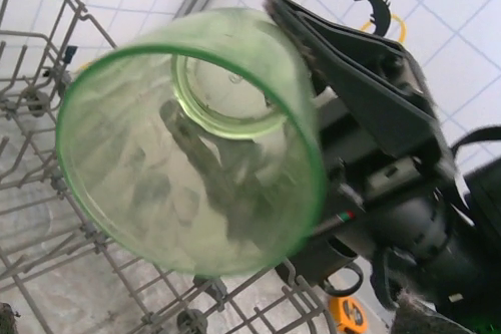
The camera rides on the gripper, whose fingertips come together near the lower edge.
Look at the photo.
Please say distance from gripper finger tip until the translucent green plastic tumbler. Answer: approximately 6.7 cm
